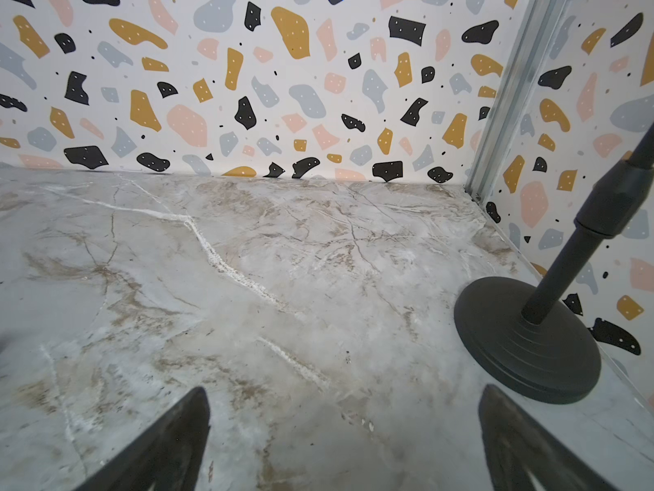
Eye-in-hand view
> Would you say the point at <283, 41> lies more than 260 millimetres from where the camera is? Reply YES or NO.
YES.
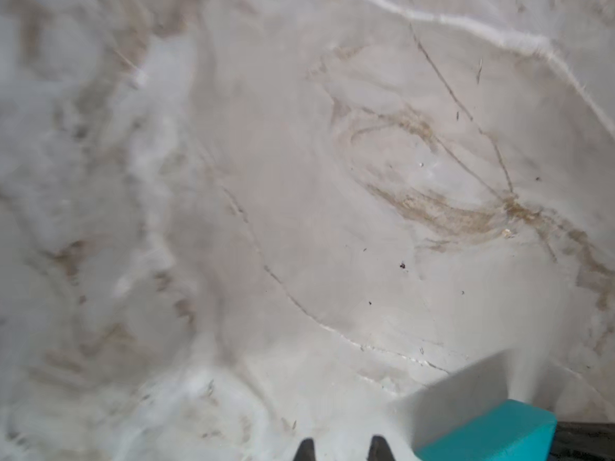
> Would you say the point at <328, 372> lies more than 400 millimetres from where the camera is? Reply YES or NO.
NO.
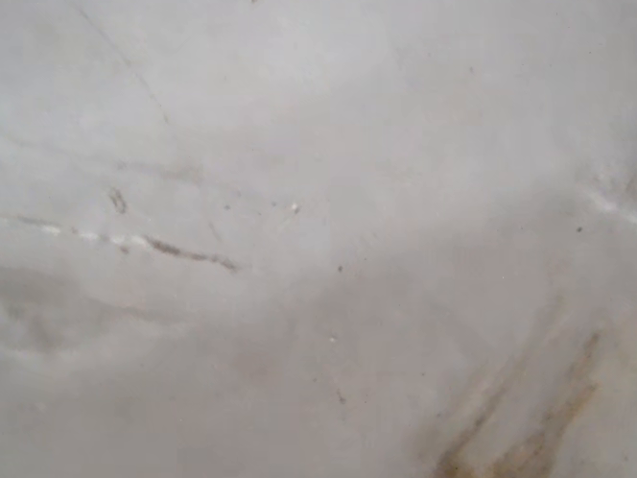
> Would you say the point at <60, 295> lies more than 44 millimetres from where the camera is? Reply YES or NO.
YES.
